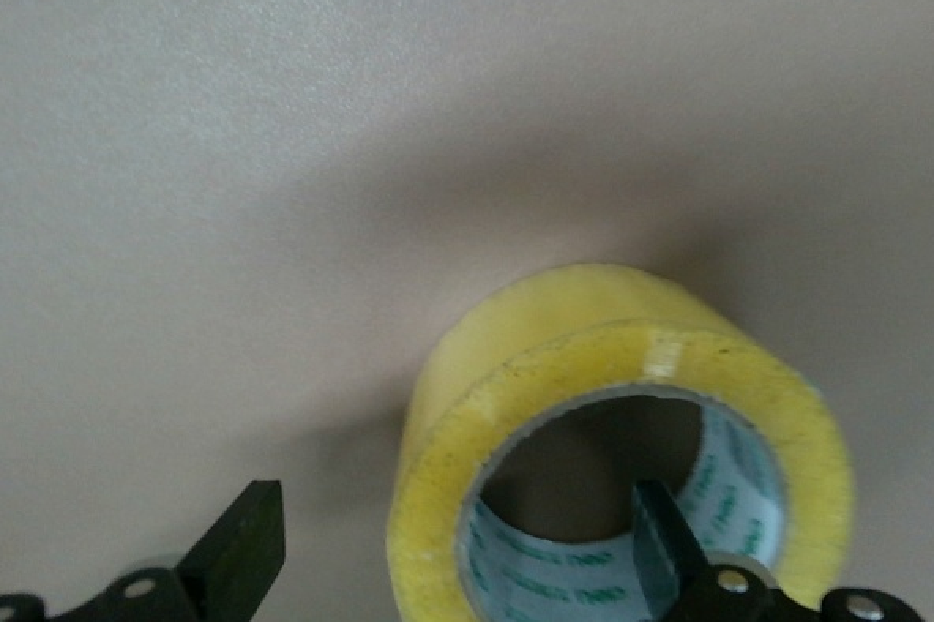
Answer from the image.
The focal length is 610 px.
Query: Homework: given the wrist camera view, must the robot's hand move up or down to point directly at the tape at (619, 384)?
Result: up
